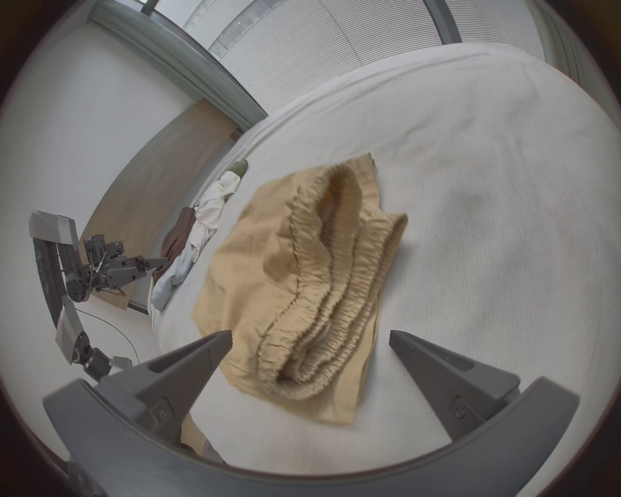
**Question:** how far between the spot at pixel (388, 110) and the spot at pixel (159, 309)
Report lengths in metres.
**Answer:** about 0.775 m

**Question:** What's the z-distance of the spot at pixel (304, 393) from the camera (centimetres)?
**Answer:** about 8.1 cm

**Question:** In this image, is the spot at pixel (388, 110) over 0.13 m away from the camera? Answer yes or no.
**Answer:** yes

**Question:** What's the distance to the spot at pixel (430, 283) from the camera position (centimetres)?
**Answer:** about 9.8 cm

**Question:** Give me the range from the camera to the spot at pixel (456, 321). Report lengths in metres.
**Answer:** about 0.077 m

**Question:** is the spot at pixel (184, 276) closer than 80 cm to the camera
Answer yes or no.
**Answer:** yes

